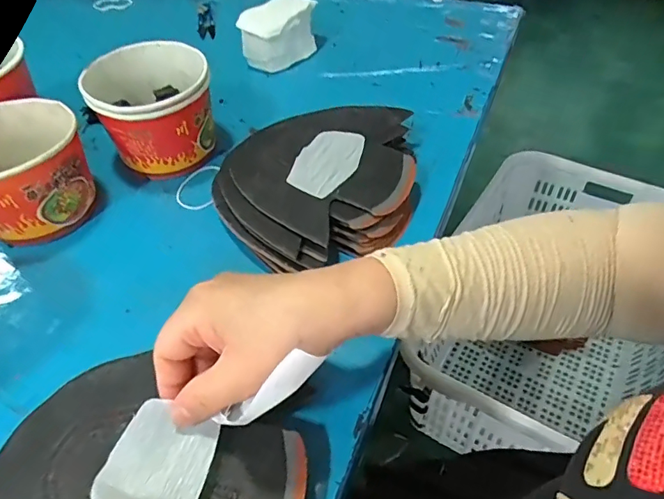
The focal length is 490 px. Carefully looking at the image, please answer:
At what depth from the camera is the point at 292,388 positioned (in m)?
0.240

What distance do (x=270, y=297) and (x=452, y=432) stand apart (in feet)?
2.678

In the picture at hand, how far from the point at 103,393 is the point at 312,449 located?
0.441ft

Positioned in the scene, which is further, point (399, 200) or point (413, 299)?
point (399, 200)

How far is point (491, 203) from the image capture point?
3.864 feet

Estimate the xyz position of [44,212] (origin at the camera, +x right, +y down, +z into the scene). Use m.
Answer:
(-0.245, -0.031, 0.415)

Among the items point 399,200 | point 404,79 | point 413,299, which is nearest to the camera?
point 413,299

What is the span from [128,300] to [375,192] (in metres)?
0.222

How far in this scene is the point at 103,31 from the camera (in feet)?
2.516

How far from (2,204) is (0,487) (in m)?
0.221

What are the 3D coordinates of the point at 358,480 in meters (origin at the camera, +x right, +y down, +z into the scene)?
(0.030, 0.264, 0.557)

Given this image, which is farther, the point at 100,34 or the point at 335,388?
the point at 100,34

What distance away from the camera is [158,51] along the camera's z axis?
19.71 inches

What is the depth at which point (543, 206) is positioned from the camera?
3.939ft

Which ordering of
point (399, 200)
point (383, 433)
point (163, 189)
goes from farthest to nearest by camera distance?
point (383, 433) > point (163, 189) > point (399, 200)

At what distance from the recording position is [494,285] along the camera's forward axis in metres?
0.279

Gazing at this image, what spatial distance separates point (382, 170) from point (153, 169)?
8.83 inches

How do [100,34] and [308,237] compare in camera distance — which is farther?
[100,34]

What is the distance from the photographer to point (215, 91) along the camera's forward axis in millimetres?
600

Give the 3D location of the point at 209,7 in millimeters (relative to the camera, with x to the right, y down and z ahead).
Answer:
(-198, -393, 791)

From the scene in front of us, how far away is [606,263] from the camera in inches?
11.62

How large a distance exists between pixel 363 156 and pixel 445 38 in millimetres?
345

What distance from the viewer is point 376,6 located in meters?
0.743
